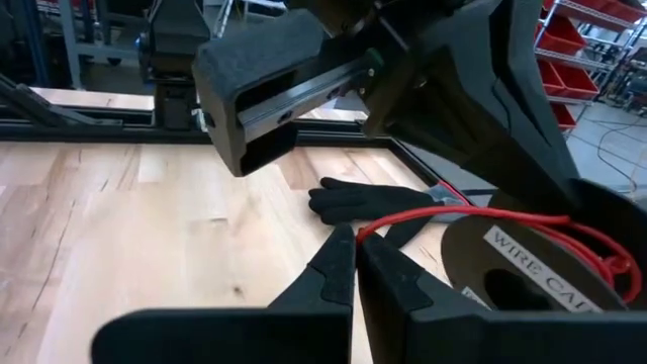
The distance between the lens and the black glove located at (365, 197) is 419 millimeters.
The nearer to the camera, of point (116, 302) and the spool located at (526, 273), is the spool located at (526, 273).
The nearer to the camera, of point (70, 241) and point (110, 73), is point (70, 241).
